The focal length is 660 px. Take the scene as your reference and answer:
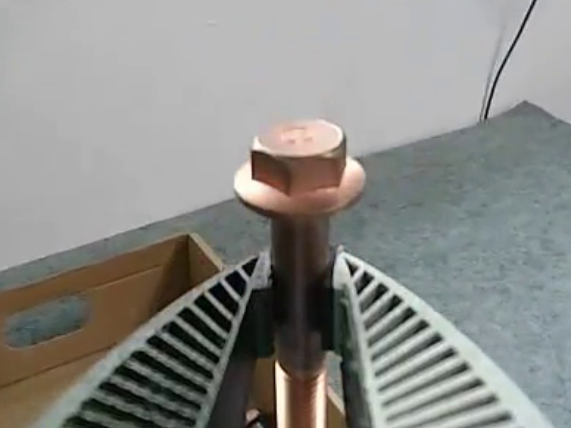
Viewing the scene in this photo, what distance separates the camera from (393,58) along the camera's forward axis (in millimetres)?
622

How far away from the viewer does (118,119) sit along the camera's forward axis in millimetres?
506

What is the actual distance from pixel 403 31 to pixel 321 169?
1.776 feet

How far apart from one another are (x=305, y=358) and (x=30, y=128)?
0.400 meters

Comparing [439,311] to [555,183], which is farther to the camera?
[555,183]

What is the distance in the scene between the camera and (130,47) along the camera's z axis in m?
0.486

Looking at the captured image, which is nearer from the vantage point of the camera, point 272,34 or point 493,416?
point 493,416

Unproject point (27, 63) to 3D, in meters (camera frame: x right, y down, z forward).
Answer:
(-0.175, -0.102, 0.455)

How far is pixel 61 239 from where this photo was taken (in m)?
0.525

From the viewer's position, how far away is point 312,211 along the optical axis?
10.9cm

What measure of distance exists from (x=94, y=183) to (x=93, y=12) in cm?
13.0

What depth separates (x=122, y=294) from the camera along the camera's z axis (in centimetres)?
40.9

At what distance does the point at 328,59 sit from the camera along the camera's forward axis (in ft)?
1.909

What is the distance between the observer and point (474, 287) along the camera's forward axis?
49.2cm

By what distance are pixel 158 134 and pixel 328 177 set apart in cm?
43.8

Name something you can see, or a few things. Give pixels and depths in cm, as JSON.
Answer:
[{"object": "copper bolt", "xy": [299, 261], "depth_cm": 11.7}]

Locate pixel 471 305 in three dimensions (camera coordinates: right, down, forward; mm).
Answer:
(133, 65, 475)
